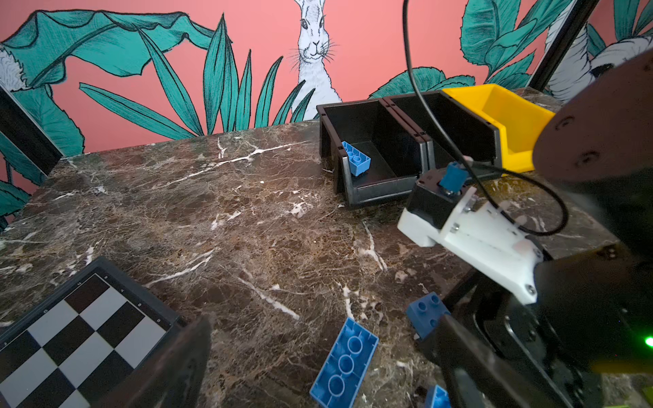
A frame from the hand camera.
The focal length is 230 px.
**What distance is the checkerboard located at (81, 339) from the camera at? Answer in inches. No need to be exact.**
8

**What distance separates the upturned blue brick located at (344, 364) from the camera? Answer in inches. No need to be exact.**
8

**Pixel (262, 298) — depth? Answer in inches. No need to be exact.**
10

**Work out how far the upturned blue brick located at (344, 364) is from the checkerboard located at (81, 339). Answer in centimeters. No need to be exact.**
22

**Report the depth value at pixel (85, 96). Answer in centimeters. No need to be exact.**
41

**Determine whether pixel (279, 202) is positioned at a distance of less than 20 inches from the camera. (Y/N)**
Y

